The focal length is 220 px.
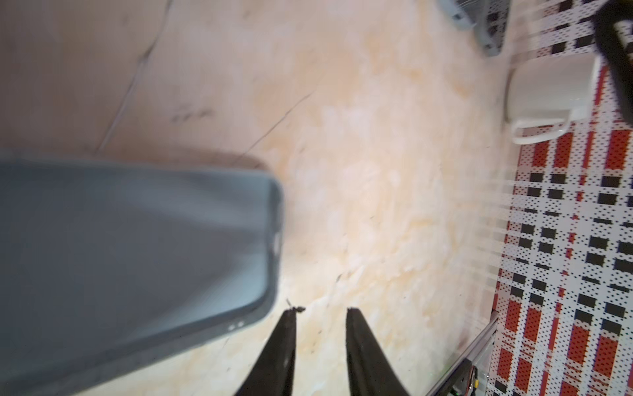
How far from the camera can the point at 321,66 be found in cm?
13.0

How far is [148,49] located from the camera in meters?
0.081

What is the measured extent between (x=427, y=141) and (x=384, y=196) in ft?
0.259

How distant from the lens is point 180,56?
8.8 cm

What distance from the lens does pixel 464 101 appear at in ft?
0.853

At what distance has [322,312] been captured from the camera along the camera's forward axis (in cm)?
15.7

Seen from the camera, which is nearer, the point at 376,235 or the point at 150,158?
the point at 150,158

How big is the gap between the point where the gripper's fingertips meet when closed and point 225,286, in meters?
0.051

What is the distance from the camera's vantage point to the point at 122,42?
0.253ft

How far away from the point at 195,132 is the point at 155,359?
0.305ft

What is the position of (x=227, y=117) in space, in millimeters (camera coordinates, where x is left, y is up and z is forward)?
(43, 33, 101)

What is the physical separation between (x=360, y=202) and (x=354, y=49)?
96mm

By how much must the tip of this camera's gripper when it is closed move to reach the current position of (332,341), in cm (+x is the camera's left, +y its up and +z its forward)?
(-0.9, -5.2, 7.4)

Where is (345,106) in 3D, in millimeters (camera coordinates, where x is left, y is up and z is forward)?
(-16, 54, 145)

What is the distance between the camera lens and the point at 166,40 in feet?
0.277

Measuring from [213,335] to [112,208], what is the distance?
7.1cm

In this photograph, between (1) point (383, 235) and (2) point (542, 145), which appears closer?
(1) point (383, 235)

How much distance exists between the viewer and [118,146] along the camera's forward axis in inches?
3.14

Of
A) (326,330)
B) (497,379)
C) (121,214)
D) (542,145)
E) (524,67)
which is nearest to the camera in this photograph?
(121,214)

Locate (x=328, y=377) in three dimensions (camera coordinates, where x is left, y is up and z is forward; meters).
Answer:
(-0.006, -0.130, 0.171)

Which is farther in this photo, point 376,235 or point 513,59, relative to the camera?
point 513,59

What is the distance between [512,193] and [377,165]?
1.714ft

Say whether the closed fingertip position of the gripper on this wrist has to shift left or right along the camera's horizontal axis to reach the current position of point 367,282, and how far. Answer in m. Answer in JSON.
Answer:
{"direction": "right", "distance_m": 0.039}

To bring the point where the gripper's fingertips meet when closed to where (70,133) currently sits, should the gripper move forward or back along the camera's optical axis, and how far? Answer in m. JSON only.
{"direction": "back", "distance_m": 0.022}

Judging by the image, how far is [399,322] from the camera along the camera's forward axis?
230mm

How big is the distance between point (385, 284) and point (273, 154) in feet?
0.507

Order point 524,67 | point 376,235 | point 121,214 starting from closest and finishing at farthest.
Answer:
point 121,214, point 376,235, point 524,67
